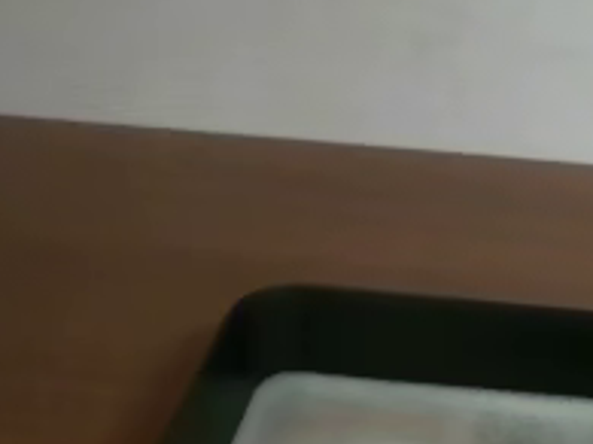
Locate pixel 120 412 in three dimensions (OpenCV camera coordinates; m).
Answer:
(-0.068, 0.076, 0.404)

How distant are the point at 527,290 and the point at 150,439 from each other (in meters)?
0.198

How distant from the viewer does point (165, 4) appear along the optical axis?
64.9 cm

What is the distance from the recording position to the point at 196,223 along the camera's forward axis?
55.5 cm

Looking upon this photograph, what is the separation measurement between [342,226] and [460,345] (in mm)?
167

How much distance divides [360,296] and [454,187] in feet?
0.685

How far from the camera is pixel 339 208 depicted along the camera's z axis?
22.29 inches

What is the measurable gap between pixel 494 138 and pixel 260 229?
178 mm

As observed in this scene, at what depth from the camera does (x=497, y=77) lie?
61.2cm

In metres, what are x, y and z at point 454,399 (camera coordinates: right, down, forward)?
(0.064, 0.071, 0.389)

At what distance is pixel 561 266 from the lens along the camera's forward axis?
500mm

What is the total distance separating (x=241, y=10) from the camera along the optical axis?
2.088 ft

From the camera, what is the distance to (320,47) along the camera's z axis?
633mm

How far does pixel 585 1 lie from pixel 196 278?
28.3cm

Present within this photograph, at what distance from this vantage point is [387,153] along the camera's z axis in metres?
0.639

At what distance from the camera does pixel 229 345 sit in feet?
1.258

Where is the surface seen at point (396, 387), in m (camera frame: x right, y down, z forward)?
(0.041, 0.067, 0.397)
